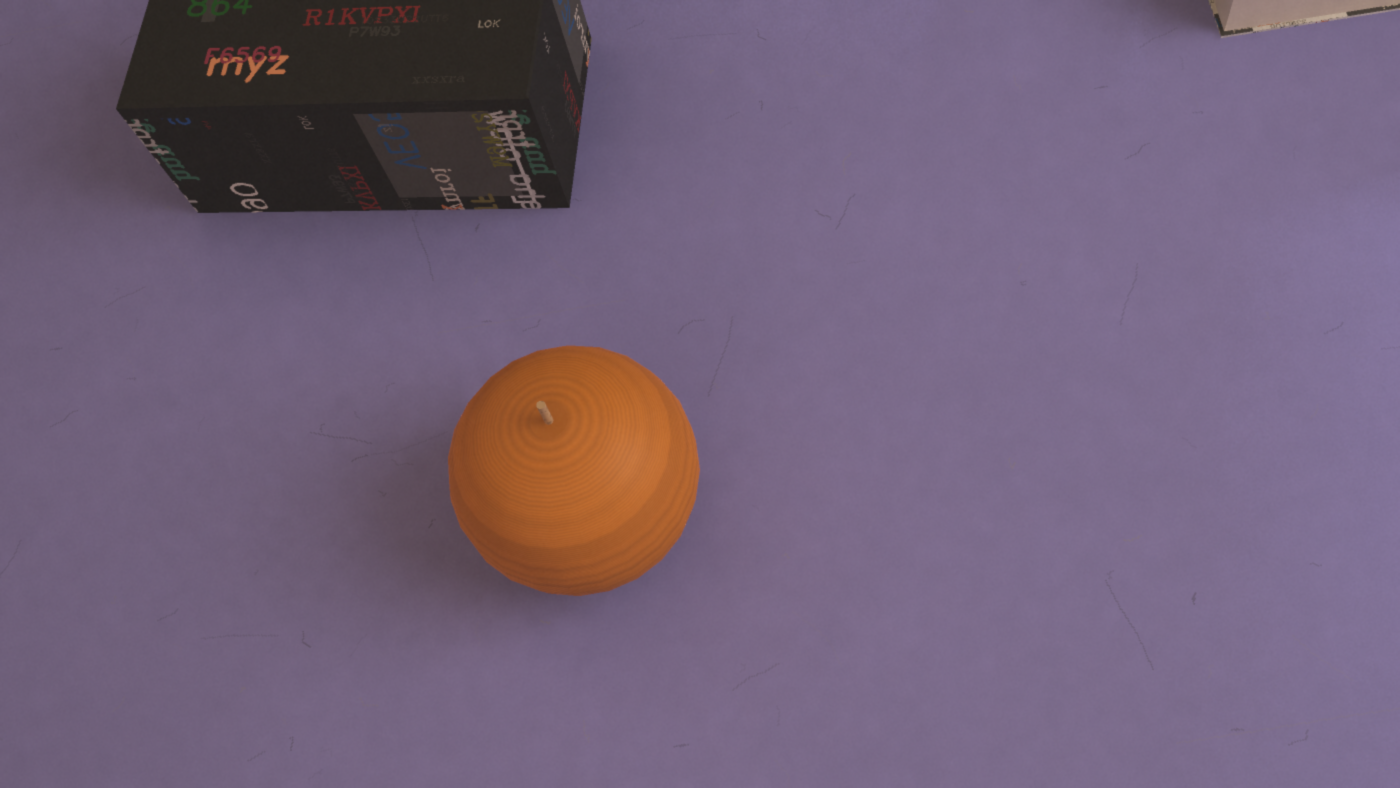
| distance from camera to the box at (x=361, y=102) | 19 inches |
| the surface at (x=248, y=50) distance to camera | 19 inches |
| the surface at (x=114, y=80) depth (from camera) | 23 inches |
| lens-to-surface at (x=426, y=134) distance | 19 inches |
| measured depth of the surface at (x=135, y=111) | 19 inches |
